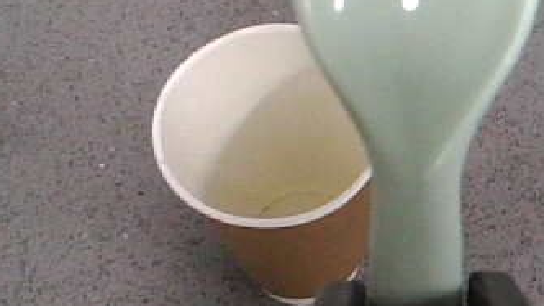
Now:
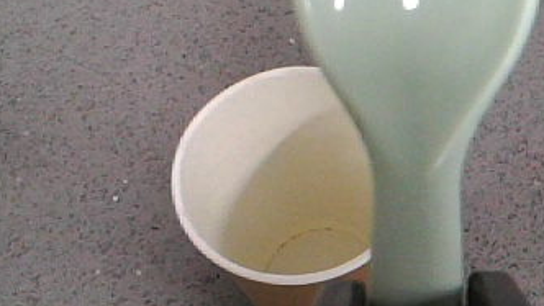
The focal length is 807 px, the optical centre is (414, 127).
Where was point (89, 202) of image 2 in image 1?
[76, 168]
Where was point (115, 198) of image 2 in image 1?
[102, 165]
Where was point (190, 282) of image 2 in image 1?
[176, 244]
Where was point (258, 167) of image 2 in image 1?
[239, 127]
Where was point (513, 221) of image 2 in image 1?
[492, 185]
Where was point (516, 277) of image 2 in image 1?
[494, 238]
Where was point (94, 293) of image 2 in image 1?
[81, 256]
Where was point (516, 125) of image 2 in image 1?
hidden
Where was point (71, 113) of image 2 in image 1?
[58, 84]
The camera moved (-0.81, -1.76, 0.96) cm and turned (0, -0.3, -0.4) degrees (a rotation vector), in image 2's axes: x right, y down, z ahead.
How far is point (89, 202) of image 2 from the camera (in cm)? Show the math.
In image 1: (76, 168)
Lens distortion: small
Without the rotation = (76, 168) rotated by (0, 0.3, 0.4) degrees = (81, 166)
Parallax in y = 166 - 202 = -36 px
Pixels from centre = 166 - 127 = 39 px
Depth = (focal length * move down - pixels from centre * move ahead) / parallax = (807 * (-1.76) - 39 * 0.96) / (-36) = (-1420.32 - 37.44) / (-36) = -1457.76 / (-36) = 40.5 cm
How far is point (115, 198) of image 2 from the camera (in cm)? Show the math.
In image 1: (102, 165)
Lens distortion: small
Without the rotation = (102, 165) rotated by (0, 0.3, 0.4) degrees = (107, 163)
Parallax in y = 163 - 198 = -35 px
Pixels from centre = 163 - 127 = 36 px
Depth = (focal length * move down - pixels from centre * move ahead) / parallax = (807 * (-1.76) - 36 * 0.96) / (-35) = (-1420.32 - 34.56) / (-35) = -1454.88 / (-35) = 41.6 cm
